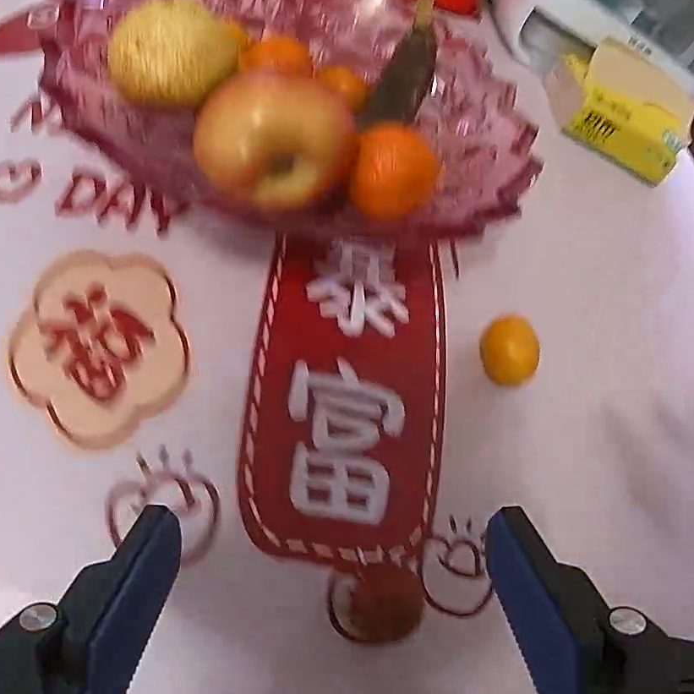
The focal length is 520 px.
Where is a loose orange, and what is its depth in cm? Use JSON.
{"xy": [508, 349], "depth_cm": 25.0}
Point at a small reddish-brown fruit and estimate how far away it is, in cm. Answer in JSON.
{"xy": [384, 608], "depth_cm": 18.0}
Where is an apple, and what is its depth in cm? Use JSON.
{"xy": [275, 139], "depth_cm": 17.6}
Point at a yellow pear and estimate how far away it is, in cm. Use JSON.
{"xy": [172, 49], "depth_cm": 18.5}
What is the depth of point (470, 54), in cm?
29.5
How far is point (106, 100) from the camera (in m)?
0.215
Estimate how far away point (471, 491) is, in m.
0.241
